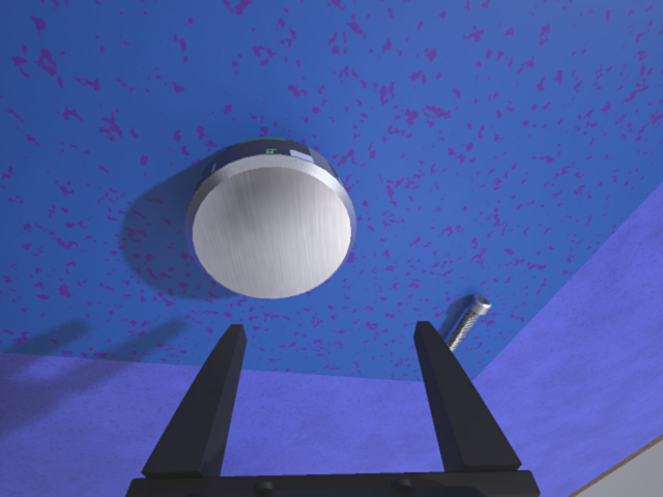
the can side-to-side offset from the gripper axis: 3cm to the left.
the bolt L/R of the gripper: Right.
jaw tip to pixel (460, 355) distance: 23cm.
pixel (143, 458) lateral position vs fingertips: 18cm to the left.
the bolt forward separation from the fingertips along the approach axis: 9cm.
